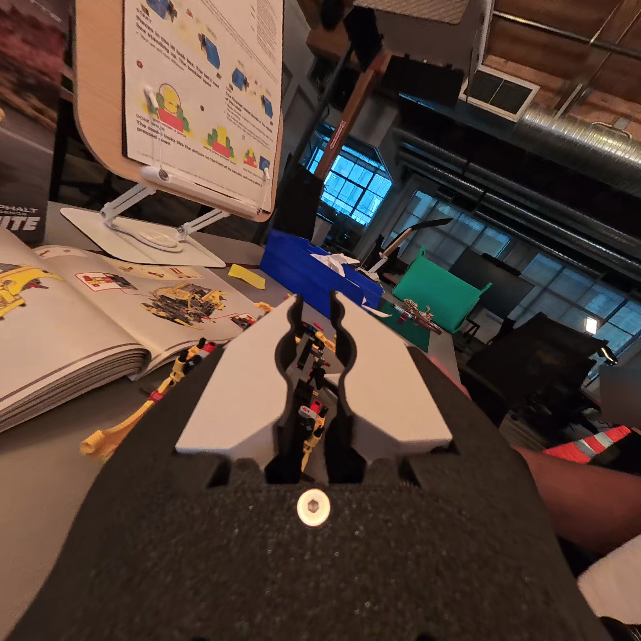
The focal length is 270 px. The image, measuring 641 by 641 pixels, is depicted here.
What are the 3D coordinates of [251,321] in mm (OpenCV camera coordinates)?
(-108, 2, 421)

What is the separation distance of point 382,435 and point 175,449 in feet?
0.16

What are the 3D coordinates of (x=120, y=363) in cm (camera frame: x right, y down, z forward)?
(-15.1, 3.2, 20.3)

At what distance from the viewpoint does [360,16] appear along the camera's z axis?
0.64m

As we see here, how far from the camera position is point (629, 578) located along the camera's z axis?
0.834ft

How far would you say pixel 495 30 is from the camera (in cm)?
300.1

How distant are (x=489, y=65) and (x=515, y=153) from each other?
5.098ft

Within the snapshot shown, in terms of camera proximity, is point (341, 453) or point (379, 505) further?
point (341, 453)

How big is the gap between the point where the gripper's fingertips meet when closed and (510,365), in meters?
1.38

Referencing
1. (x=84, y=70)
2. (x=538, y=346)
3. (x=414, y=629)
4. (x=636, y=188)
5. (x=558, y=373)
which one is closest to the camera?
(x=414, y=629)

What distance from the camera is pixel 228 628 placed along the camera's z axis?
0.122 ft

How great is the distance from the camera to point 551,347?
1123 mm

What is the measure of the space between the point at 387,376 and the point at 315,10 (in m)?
5.91

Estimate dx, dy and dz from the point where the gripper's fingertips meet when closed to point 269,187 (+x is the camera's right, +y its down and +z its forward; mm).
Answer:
(-103, -255, 393)

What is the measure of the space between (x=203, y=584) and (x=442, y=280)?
153.9 cm

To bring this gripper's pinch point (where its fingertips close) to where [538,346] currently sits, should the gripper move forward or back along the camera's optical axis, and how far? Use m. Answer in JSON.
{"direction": "forward", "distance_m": 1.029}

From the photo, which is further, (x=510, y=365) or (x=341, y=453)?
(x=510, y=365)

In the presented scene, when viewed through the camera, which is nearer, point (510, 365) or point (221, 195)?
point (221, 195)

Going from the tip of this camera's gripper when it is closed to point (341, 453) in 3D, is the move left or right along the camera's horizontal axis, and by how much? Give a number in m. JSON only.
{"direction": "right", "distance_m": 0.021}

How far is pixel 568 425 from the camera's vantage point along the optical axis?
323.8 centimetres

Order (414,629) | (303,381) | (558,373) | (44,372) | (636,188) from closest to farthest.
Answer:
1. (414,629)
2. (44,372)
3. (303,381)
4. (558,373)
5. (636,188)

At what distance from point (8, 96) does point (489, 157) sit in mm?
6179

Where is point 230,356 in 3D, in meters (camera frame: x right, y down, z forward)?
(-0.030, 0.012, 0.091)

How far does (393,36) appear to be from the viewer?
689 millimetres

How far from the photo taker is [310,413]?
7.79 inches

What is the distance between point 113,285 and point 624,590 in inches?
22.83

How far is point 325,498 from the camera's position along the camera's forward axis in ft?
0.17
